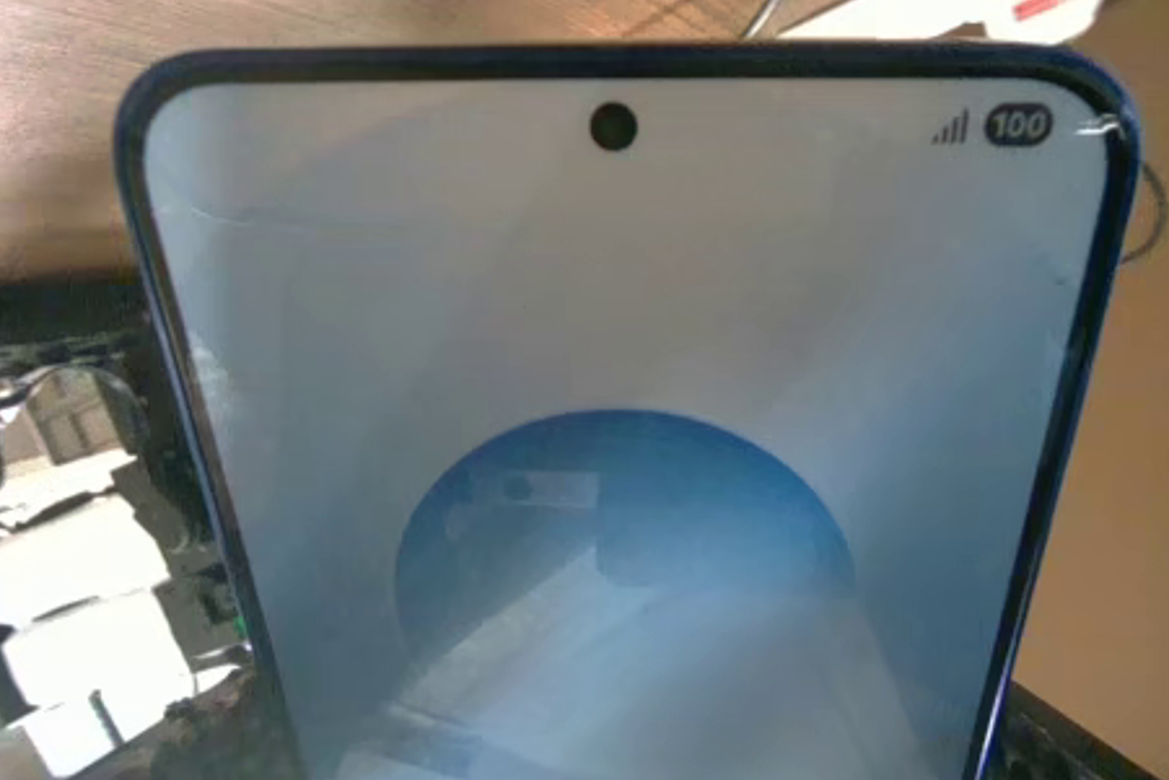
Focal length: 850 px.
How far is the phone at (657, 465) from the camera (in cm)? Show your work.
True size ≈ 7.4 cm
Edge pixels: (200, 465), (1064, 465)
Size in pixels = 1064 - 200 = 864 px
Depth = focal length · true size / size in pixels = 850 · 7.4 / 864 = 7.3 cm
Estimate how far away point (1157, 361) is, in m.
0.78
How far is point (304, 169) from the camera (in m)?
0.06
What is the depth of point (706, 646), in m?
0.08
